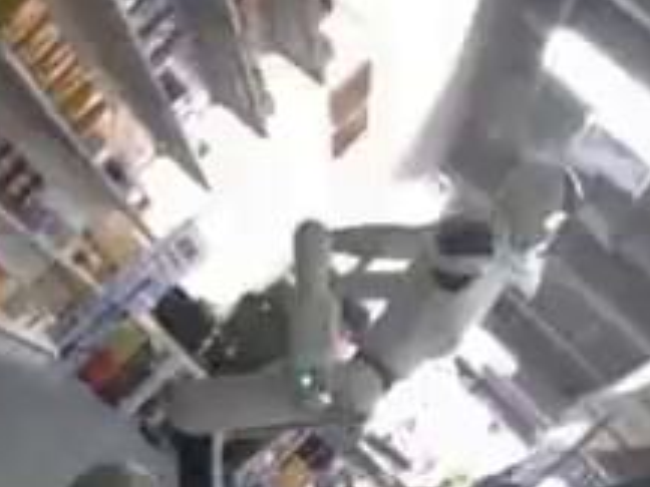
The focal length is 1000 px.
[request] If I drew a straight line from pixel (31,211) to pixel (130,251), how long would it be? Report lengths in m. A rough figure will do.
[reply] 1.0 m
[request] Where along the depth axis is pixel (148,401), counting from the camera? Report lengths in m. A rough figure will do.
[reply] 5.4 m
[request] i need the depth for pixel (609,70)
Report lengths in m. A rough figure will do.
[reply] 5.5 m
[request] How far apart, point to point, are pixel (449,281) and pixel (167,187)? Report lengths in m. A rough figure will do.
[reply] 2.3 m
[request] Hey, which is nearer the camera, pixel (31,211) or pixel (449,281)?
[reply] pixel (449,281)
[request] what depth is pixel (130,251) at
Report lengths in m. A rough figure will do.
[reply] 4.3 m
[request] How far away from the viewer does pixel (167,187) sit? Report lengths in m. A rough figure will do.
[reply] 4.4 m
